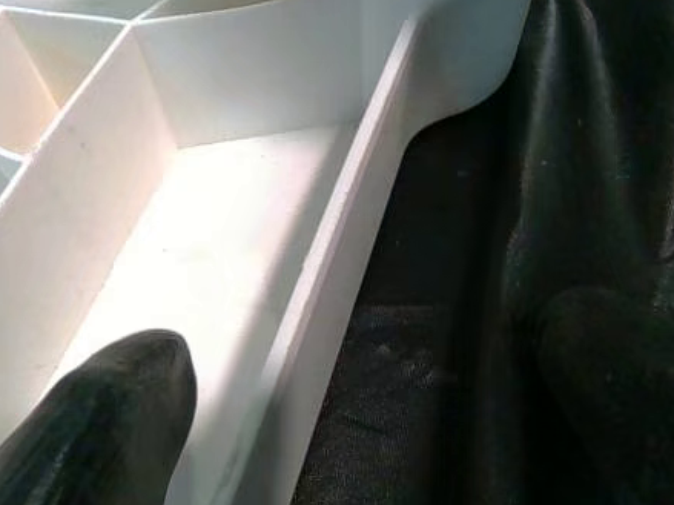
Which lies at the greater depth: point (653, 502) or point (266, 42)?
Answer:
Point (266, 42) is the farther one.
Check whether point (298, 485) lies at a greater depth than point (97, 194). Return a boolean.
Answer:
false
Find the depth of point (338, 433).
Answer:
Point (338, 433) sits about 11.1 centimeters away.
